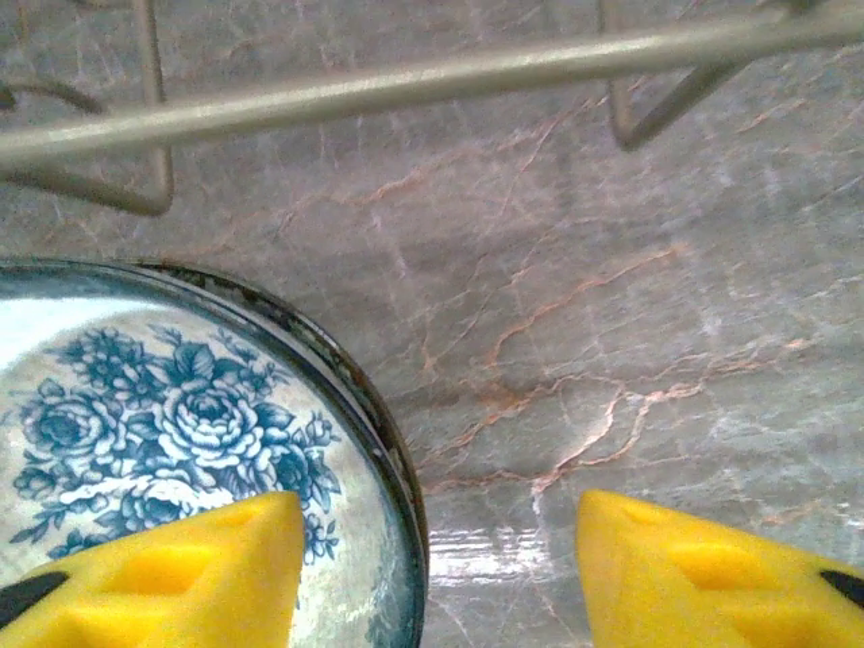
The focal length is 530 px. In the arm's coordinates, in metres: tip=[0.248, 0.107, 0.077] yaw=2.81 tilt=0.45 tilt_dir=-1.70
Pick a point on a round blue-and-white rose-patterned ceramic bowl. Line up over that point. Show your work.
Round blue-and-white rose-patterned ceramic bowl: at (169, 392)
Where the gripper would land: (460, 434)
Error right in the picture ≈ -0.070 m
Error up in the picture ≈ 0.017 m
Picture right, in the arm's axes = (cos(yaw), sin(yaw)) = (cos(2.81), sin(2.81)) = (-0.946, 0.326)
Picture up, in the arm's axes = (-sin(yaw), cos(yaw)) = (-0.326, -0.946)
Move = error right × picture right + error up × picture up = -0.070 × (-0.946, 0.326) + 0.017 × (-0.326, -0.946) = (0.061, -0.039) m
Target = tip + move = (0.248, 0.107) + (0.061, -0.039) = (0.309, 0.068) m
Length of the move = √(0.061² + (-0.039)²) = 0.072 m
Lined up to begin with (within 0.02 m)? 0.072 ≥ 0.02, so no
